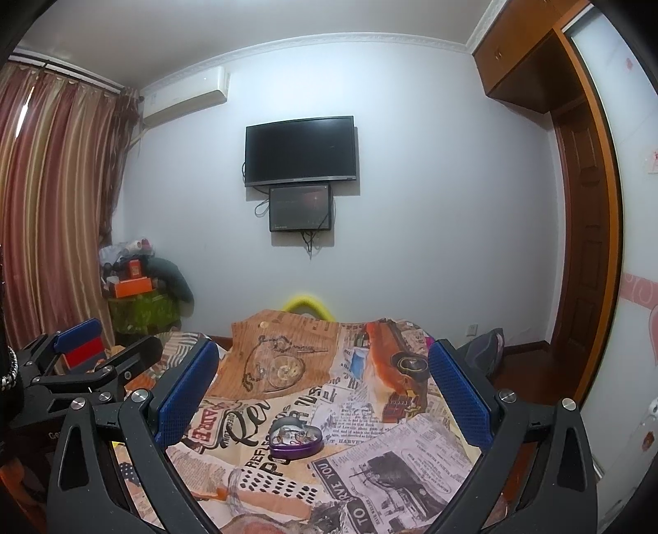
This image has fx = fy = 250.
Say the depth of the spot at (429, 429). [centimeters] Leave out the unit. 40
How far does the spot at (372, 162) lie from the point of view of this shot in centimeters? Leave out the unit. 150
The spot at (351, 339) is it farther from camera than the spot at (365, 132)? no
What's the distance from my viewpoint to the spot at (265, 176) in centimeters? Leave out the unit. 153
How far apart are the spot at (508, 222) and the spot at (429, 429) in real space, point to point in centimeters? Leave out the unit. 166
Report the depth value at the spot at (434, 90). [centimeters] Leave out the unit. 134
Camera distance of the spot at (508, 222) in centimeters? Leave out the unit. 142
